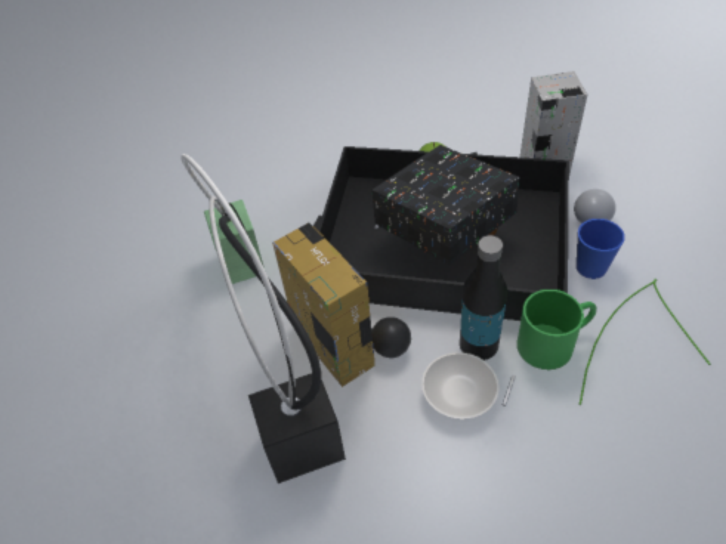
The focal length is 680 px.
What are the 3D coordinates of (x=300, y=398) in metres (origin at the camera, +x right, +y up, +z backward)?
(-0.082, -0.166, -0.893)

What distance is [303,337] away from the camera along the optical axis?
0.838 m

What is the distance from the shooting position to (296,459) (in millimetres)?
903

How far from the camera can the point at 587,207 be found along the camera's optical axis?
1.160 metres

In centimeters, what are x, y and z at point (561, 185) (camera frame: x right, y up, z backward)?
(35.3, 15.5, -124.4)

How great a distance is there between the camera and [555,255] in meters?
1.166

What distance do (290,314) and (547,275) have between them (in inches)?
19.36

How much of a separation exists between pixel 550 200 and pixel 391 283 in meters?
0.369

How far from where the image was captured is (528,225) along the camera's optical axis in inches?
47.73

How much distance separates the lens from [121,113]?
1.518 meters

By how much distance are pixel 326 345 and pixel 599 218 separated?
51.7 centimetres

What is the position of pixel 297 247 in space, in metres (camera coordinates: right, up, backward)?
(-0.090, 0.034, -0.939)

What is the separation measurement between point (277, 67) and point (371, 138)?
354mm

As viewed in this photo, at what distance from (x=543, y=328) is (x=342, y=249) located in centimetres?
36.6

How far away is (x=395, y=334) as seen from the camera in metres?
1.016

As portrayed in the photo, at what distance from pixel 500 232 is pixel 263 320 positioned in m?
0.438

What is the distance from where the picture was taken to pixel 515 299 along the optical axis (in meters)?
1.049

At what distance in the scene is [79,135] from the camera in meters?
1.478
